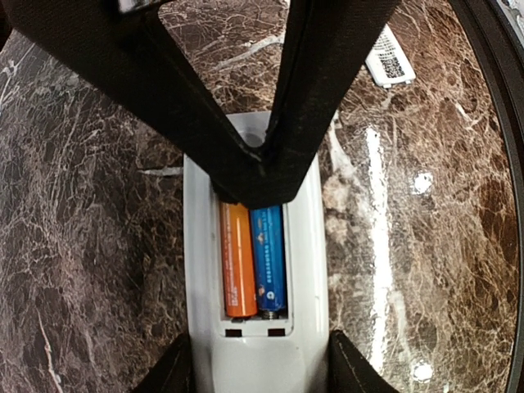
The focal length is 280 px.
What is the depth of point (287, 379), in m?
0.077
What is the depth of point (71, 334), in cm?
10.5
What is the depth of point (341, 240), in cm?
10.4
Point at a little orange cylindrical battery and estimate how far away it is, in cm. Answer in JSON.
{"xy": [235, 229], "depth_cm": 8.9}
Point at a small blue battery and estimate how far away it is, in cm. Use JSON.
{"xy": [266, 220], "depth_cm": 8.9}
